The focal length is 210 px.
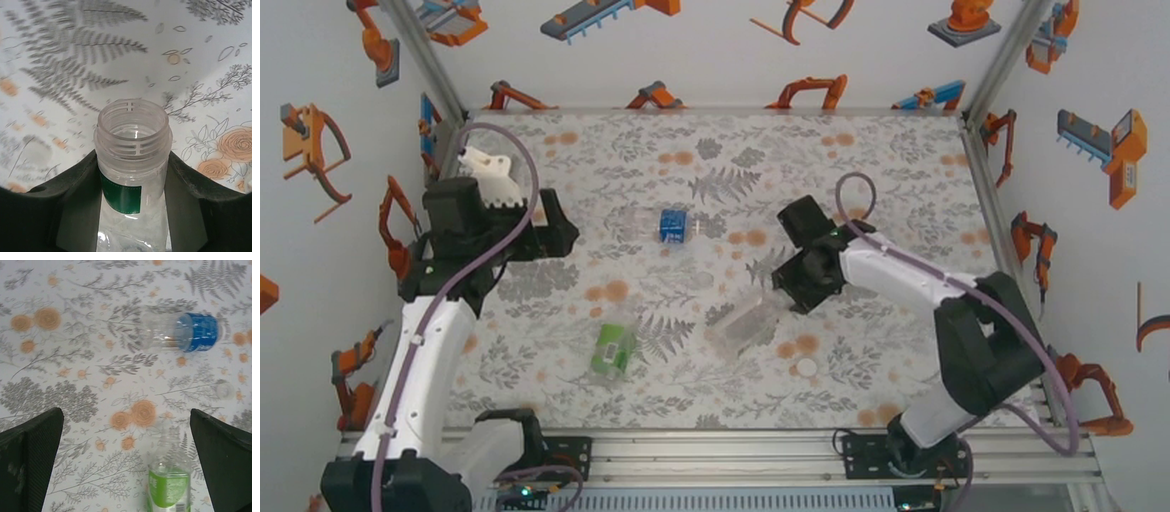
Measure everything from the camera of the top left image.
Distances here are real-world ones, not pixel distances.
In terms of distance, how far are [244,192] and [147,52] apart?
0.168 metres

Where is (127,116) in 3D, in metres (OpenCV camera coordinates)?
(0.001, -0.006, 0.123)

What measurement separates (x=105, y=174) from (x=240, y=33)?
111mm

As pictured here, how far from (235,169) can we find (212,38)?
0.404ft

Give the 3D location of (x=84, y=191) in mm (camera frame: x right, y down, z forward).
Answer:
(-18, 28, 89)

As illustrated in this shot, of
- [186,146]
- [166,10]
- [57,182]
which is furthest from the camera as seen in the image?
[186,146]

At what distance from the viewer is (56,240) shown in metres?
0.066

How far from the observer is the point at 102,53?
0.492ft

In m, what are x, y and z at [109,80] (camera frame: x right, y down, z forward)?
(-0.013, -0.036, 0.163)

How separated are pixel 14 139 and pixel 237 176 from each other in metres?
0.258

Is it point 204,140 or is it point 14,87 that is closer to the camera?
point 204,140

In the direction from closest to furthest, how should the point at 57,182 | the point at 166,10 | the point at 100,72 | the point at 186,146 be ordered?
the point at 57,182, the point at 166,10, the point at 100,72, the point at 186,146

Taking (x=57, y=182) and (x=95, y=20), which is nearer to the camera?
(x=57, y=182)

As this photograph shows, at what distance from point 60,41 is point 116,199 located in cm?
11.8

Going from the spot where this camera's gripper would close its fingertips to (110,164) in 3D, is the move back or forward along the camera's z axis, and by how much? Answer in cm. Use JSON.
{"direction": "back", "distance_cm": 4.3}

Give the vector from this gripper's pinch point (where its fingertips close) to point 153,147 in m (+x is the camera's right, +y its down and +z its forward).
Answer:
(0.007, -0.008, -0.047)

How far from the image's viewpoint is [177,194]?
0.311 feet

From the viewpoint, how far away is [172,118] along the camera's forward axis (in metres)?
0.169

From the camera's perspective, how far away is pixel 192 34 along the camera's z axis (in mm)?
123

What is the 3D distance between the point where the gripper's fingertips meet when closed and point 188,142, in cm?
5.8

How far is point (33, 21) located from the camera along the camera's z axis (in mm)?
150

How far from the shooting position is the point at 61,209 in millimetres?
62

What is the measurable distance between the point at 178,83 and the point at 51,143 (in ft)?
0.549

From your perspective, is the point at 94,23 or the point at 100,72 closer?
the point at 94,23

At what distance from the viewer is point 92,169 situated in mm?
104

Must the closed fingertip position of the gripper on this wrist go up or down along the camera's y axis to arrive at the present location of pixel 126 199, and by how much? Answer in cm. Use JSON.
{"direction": "down", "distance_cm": 2.1}

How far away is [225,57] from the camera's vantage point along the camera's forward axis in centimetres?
12.5
